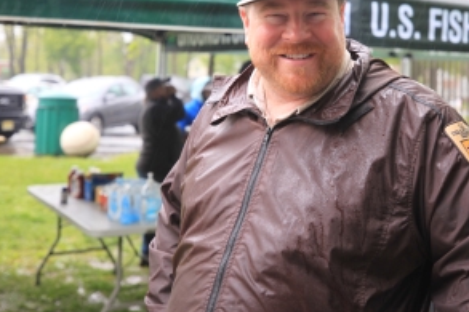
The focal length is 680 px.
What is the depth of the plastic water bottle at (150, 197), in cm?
466.0
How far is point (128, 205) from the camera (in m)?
4.58
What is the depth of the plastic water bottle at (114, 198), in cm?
466.0
